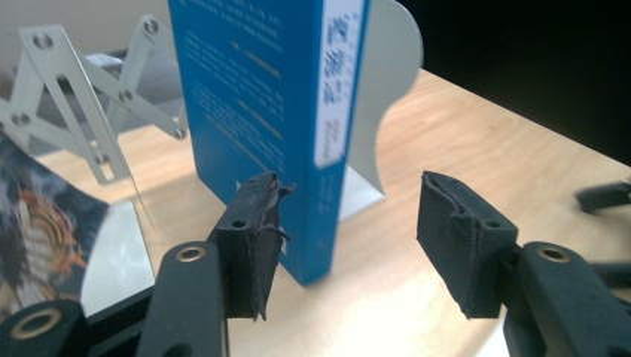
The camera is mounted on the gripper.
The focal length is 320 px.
Pixel x=374, y=198 lies at roughly 32.2 centimetres from the camera.
Looking at pixel x=450, y=127 and pixel x=357, y=256, the camera sits closer to pixel x=357, y=256.
Between pixel x=307, y=88 and the blue book at x=261, y=112, the one more in the foreground is pixel x=307, y=88.
Out of pixel x=185, y=18 and pixel x=596, y=235, closest to the camera is pixel x=185, y=18.
Pixel x=347, y=325 sits 23.1 centimetres from the camera.
